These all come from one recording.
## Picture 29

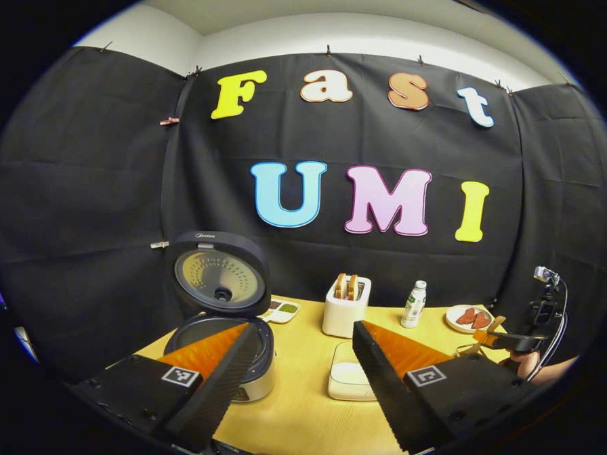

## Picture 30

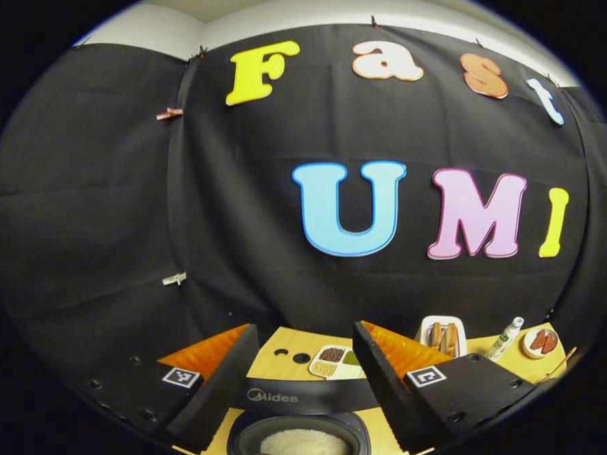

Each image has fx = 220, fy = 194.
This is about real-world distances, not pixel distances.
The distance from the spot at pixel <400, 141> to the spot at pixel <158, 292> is 40.7 inches.
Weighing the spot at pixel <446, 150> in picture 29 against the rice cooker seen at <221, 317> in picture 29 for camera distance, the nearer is the rice cooker seen at <221, 317> in picture 29.
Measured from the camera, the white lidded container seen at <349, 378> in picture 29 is 16.3 inches away.
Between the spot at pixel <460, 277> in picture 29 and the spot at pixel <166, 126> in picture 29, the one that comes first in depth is the spot at pixel <460, 277> in picture 29.
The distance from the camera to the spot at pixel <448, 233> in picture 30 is 22.2 inches.
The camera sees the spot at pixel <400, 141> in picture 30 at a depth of 21.9 inches.
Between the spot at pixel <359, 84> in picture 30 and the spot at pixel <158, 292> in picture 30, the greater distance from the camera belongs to the spot at pixel <158, 292> in picture 30.
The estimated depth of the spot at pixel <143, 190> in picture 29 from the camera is 33.1 inches.
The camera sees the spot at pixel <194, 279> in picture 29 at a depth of 17.6 inches.
